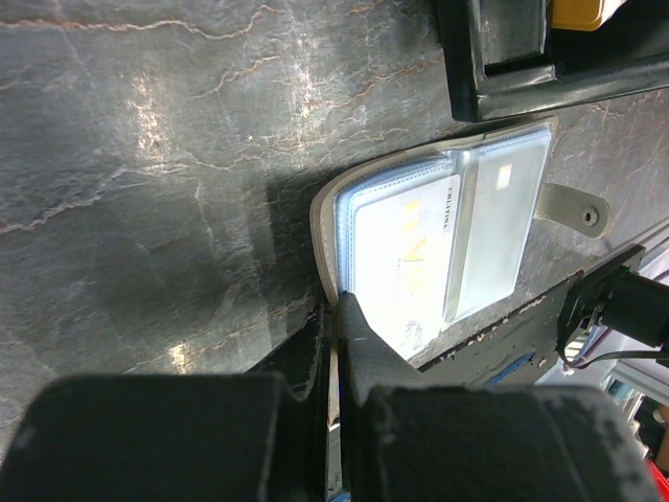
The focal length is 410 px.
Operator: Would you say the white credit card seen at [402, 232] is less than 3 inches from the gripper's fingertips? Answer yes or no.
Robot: yes
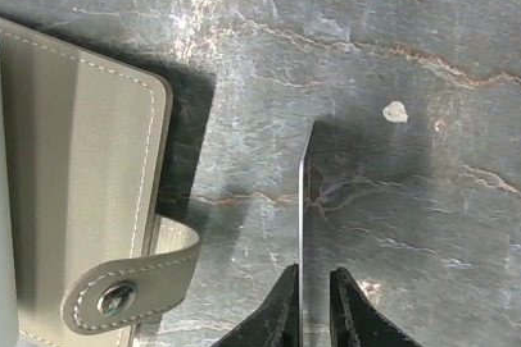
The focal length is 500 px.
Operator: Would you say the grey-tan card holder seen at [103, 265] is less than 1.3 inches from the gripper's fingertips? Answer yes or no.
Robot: no
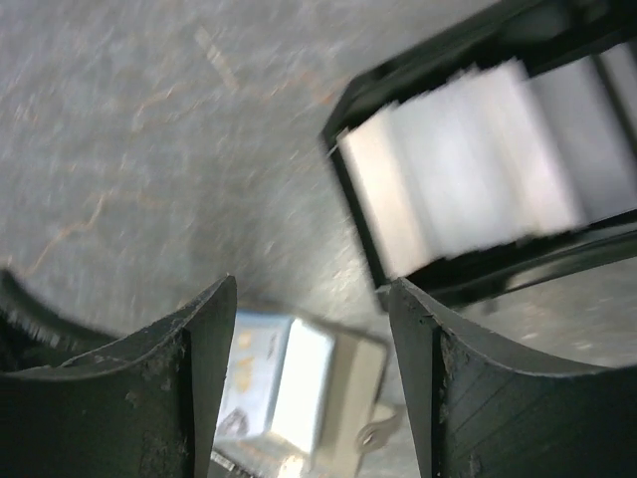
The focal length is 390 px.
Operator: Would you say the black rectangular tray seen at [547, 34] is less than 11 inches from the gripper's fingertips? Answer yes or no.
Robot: yes
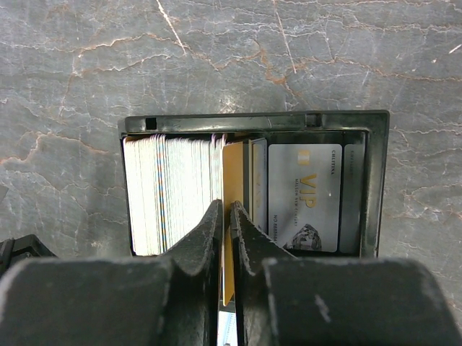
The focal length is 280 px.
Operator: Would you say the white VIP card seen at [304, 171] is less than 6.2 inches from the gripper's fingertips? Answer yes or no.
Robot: yes
